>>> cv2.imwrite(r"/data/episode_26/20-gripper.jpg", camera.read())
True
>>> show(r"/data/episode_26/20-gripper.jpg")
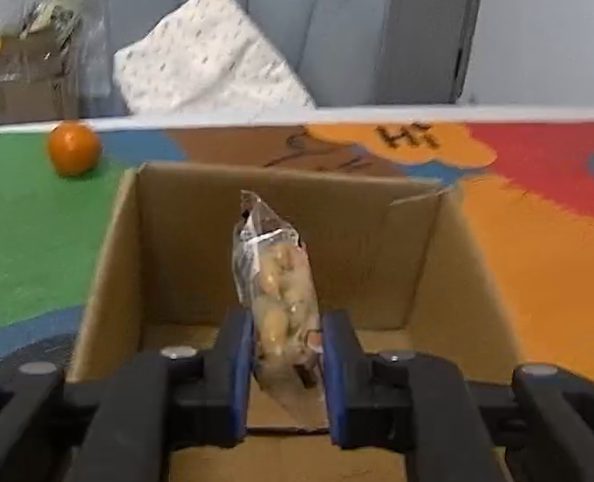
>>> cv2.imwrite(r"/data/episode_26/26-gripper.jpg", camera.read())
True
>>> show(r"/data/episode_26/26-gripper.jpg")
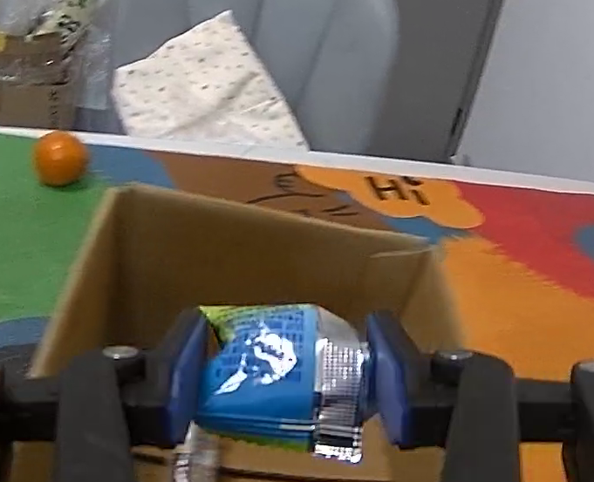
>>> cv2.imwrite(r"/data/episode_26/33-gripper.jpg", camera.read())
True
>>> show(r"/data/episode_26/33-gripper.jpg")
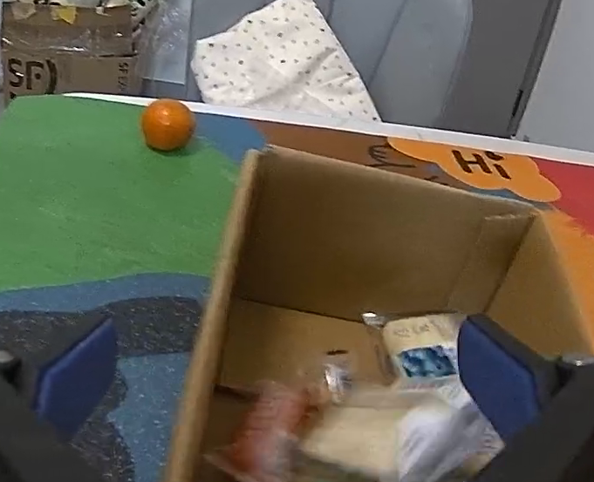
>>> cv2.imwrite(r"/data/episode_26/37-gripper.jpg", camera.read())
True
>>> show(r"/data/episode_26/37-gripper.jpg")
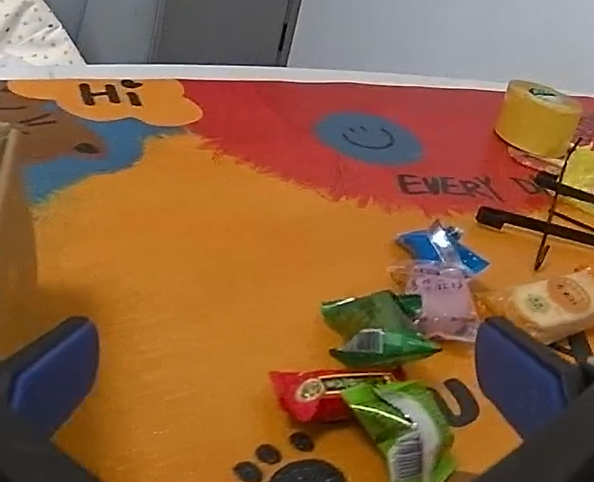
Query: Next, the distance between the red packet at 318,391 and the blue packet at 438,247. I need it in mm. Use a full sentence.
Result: The Euclidean distance from the red packet at 318,391 to the blue packet at 438,247 measures 145 mm.
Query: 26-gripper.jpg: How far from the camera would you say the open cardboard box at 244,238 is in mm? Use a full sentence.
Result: From the lens, the open cardboard box at 244,238 is about 305 mm away.
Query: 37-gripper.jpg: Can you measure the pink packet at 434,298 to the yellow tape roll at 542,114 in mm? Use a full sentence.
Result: The straight-line distance between the pink packet at 434,298 and the yellow tape roll at 542,114 is 309 mm.
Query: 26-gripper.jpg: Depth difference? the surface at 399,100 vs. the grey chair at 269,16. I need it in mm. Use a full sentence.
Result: The depth gap between the grey chair at 269,16 and the farther surface at 399,100 is 1085 mm.
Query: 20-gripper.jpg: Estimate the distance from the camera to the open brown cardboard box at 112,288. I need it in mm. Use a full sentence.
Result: The z-distance from the camera to the open brown cardboard box at 112,288 is 249 mm.
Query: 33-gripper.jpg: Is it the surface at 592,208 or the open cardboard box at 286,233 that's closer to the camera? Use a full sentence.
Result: Between the open cardboard box at 286,233 and the surface at 592,208, the nearer to the camera turns out to be the open cardboard box at 286,233.
